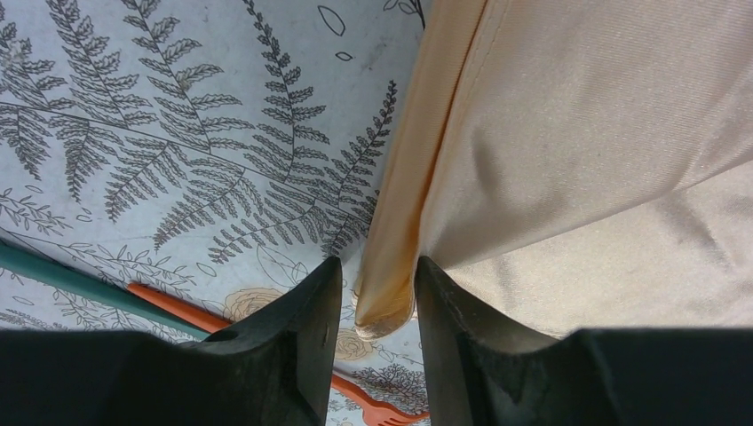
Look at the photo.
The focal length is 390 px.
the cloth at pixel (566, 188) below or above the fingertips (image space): above
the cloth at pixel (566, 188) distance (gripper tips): 0.072 m
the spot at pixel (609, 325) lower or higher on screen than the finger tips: lower
